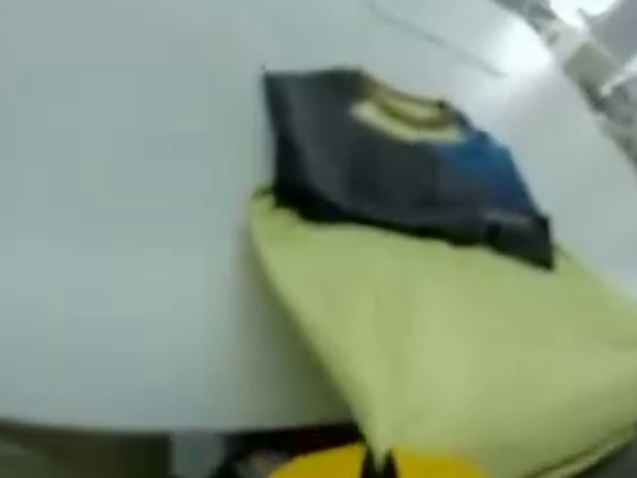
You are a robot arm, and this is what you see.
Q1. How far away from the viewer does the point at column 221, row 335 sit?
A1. It's roughly 23.4 centimetres from the lens.

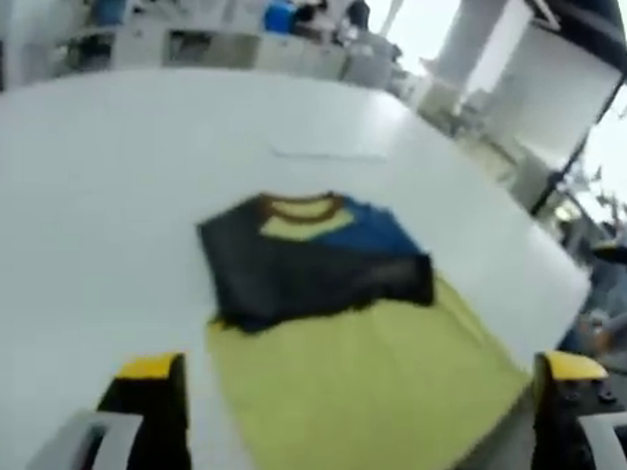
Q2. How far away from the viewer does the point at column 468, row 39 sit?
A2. It's roughly 330.1 centimetres from the lens.

